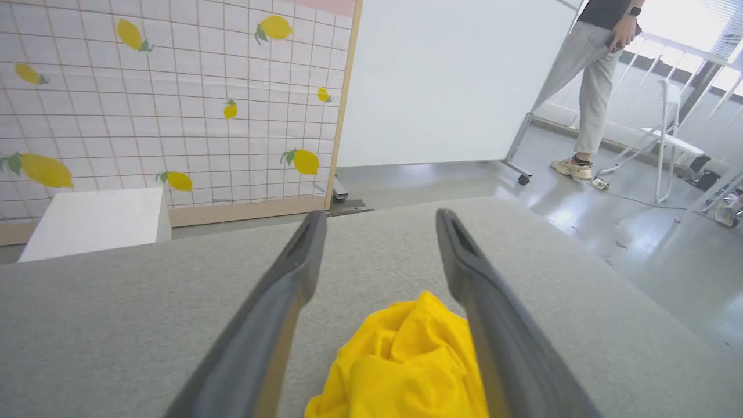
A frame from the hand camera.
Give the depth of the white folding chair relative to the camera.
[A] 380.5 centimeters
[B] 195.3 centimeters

B

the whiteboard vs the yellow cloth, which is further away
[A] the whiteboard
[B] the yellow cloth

A

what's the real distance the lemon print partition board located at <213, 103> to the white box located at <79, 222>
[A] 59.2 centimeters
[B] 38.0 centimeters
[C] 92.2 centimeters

B

